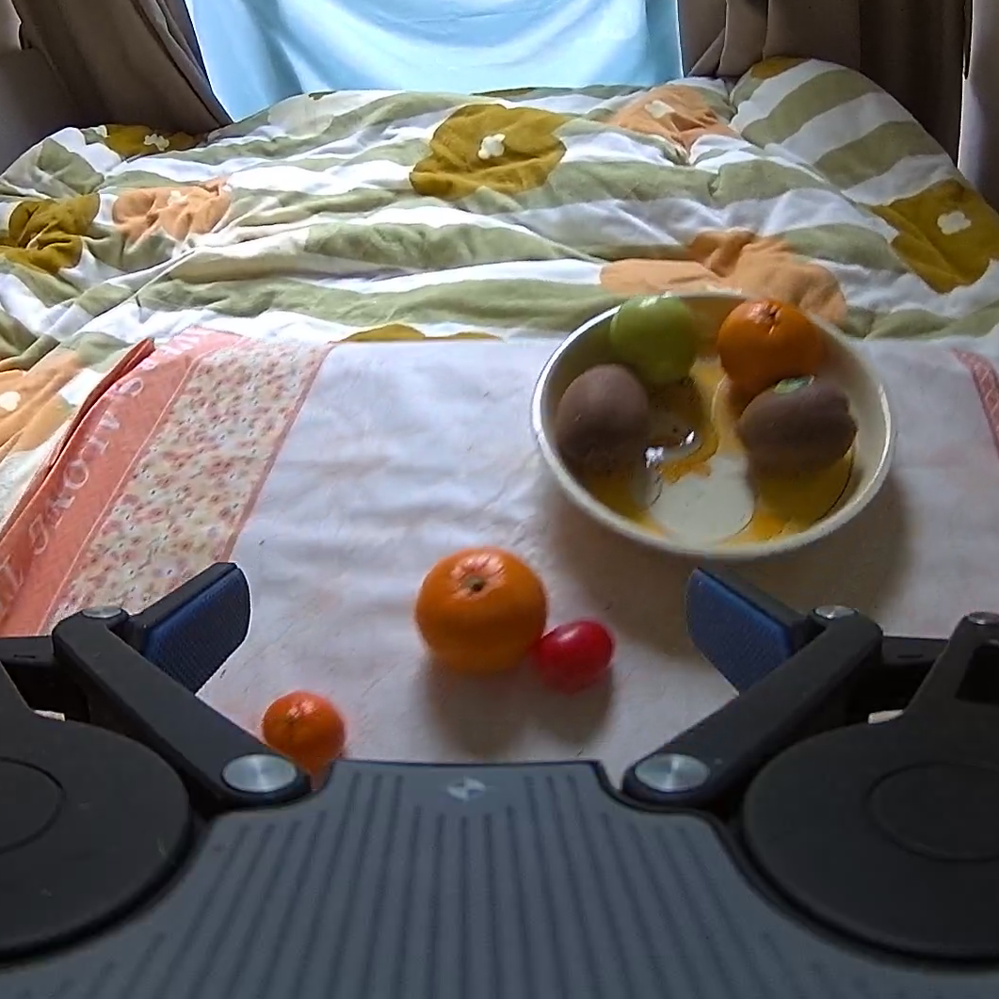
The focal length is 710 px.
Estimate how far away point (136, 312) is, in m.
1.00
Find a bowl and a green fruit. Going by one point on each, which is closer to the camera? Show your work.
Bowl: pixel (696, 510), depth ≈ 34.1 cm
Green fruit: pixel (653, 336), depth ≈ 38.5 cm
Comparison: 34.1 < 38.5
Closer: bowl
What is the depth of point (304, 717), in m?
0.27
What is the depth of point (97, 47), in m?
1.38
